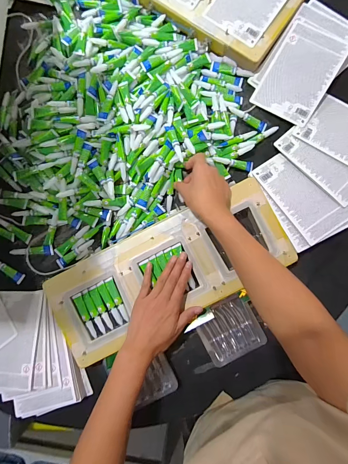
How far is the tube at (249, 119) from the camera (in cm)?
51.5
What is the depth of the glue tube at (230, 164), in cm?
51.0
